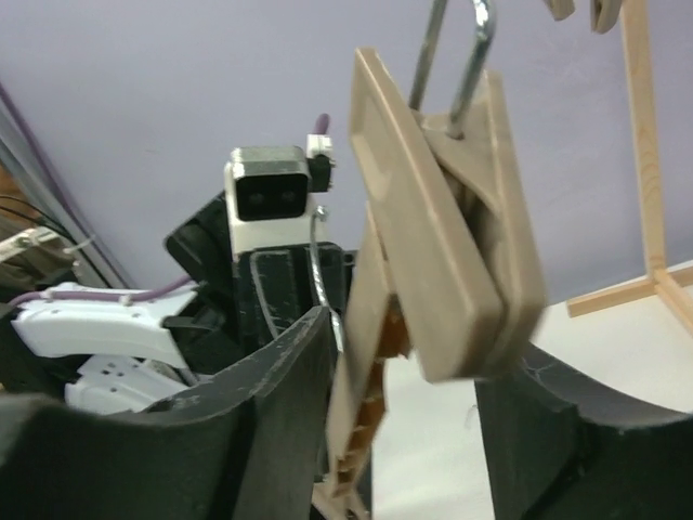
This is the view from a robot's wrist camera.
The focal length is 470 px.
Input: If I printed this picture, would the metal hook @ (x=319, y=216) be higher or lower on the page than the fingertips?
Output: Higher
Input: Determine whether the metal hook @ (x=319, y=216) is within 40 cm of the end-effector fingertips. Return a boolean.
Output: True
